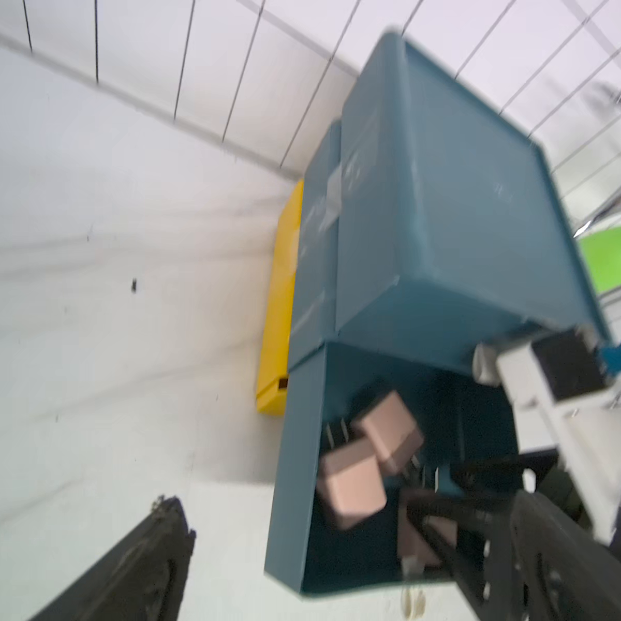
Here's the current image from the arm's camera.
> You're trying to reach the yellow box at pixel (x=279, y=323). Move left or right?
left
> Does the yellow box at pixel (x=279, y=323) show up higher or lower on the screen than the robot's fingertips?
higher
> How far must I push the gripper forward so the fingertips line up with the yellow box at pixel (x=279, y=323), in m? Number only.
0.195
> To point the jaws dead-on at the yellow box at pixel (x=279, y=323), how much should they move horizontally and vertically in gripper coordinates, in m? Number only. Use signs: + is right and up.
-0.051, -0.053
